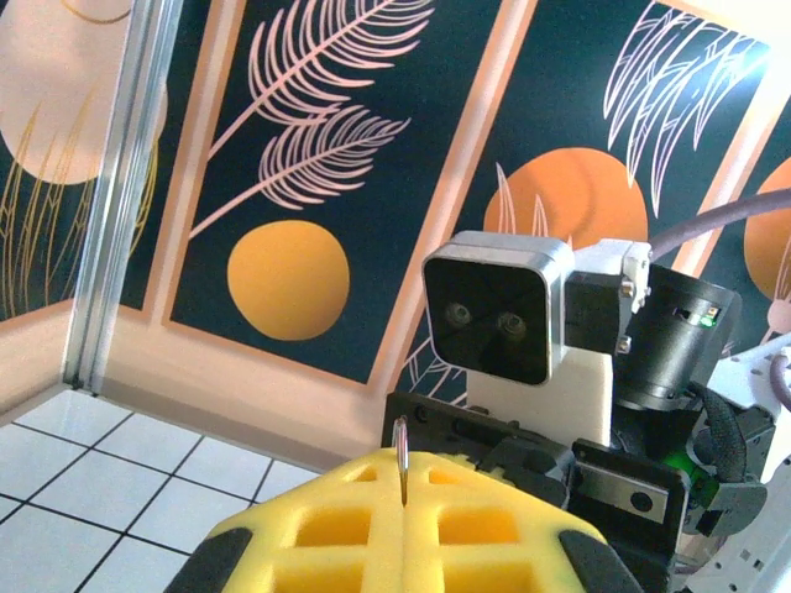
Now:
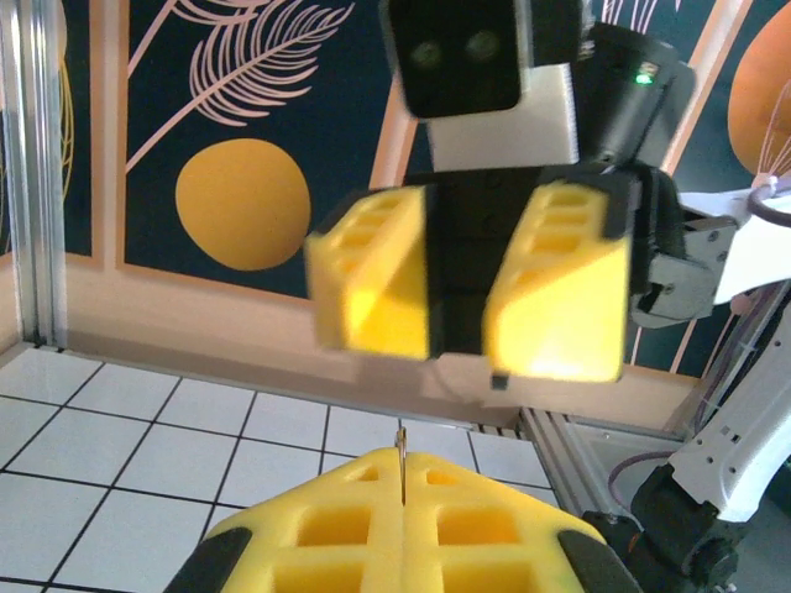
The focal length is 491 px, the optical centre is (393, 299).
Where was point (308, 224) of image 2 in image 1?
[344, 303]
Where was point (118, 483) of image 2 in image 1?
[131, 530]
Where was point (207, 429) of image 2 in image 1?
[222, 489]
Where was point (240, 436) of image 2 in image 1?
[252, 500]
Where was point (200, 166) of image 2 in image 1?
[256, 240]
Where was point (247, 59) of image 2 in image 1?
[312, 155]
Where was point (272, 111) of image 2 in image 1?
[327, 200]
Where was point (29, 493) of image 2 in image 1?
[46, 528]
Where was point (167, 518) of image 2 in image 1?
[173, 572]
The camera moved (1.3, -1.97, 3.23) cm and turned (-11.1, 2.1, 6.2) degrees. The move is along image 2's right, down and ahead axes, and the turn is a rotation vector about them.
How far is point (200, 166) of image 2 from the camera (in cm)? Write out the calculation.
Match in image 1: (256, 240)
Lens distortion: small
With the camera's turn undone = (256, 240) rotated by (11.1, -2.1, -6.2) degrees = (219, 156)
Shift in x = 219 - 200 = 19 px
Pixels from centre = 219 - 393 = -174 px
Depth = (focal length * move right - pixels from centre * move ahead) / shift = (491 * 1.3 - (-174) * 3.23) / 19 = (638.3 - (-562.02)) / 19 = 1200.32 / 19 = 63.2 cm
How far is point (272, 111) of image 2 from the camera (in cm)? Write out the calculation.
Match in image 1: (327, 200)
Lens distortion: small
With the camera's turn undone = (327, 200) rotated by (11.1, -2.1, -6.2) degrees = (288, 104)
Shift in x = 288 - 272 = 16 px
Pixels from centre = 288 - 393 = -105 px
Depth = (focal length * move right - pixels from centre * move ahead) / shift = (491 * 1.3 - (-105) * 3.23) / 16 = (638.3 - (-339.15)) / 16 = 977.45 / 16 = 61.1 cm
